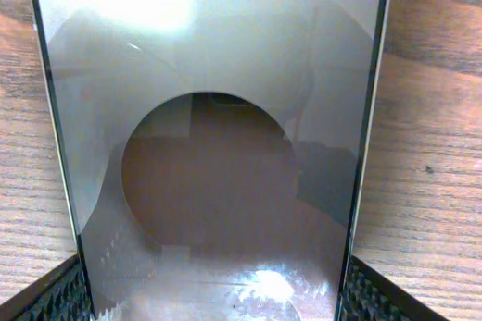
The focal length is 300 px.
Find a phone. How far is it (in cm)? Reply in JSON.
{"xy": [211, 92], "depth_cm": 7.0}
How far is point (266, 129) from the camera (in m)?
0.07
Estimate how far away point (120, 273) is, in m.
0.09
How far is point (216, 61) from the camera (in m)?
0.07
